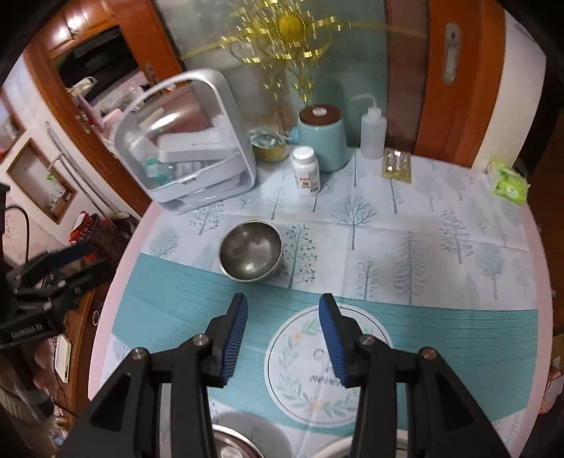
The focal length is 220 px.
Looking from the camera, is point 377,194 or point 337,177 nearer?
point 377,194

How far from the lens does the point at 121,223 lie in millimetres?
1239

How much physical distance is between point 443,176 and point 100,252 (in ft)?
5.622

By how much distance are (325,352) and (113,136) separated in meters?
0.546

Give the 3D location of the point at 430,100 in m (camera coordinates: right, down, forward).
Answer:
(0.341, -0.327, 0.326)

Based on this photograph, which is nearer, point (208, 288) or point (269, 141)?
point (208, 288)

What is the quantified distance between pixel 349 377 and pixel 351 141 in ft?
1.888

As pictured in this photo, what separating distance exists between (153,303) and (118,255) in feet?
3.685

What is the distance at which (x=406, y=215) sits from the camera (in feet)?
1.234

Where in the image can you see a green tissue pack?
(508,183)

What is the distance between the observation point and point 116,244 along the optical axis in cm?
113.0

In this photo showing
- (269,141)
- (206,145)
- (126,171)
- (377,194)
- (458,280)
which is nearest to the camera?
(458,280)

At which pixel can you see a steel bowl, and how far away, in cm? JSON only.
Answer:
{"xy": [250, 251], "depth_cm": 37.1}

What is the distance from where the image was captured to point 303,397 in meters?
0.263

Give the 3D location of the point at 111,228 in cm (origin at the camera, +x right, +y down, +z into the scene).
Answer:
(-117.7, -10.2, 114.2)

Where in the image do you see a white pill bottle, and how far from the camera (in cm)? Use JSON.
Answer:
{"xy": [307, 171], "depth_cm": 38.4}

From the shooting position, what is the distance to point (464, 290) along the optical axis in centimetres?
27.8

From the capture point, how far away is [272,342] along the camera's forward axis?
12.41 inches

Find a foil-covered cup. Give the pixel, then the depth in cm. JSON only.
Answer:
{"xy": [269, 144], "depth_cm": 48.9}

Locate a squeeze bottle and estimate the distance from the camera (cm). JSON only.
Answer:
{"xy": [374, 130], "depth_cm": 40.4}

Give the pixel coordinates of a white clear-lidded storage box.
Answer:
(190, 155)

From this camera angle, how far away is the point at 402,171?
42.5 centimetres

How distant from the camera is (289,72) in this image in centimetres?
39.4
